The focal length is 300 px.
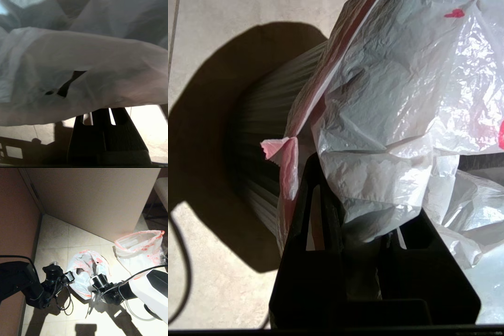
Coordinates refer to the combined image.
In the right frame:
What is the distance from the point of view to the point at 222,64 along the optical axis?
1.145 feet

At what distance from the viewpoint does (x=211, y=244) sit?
1.180 feet

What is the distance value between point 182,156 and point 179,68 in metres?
0.097

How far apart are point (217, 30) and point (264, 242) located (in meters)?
0.265

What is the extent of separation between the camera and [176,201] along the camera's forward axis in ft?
1.106

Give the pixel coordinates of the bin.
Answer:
(259,137)

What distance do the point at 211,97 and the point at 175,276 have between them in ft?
0.698

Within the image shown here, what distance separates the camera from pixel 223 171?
0.360 meters

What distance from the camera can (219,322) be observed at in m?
0.375

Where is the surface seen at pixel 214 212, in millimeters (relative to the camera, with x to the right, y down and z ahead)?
(-146, 54, 359)

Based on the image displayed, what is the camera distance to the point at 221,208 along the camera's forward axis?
36.2 centimetres

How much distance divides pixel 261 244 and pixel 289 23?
285 mm

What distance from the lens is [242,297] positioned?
0.385 meters

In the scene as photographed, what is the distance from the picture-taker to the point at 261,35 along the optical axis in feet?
1.203

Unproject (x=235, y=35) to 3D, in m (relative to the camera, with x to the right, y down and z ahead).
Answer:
(-0.118, -0.156, 0.353)
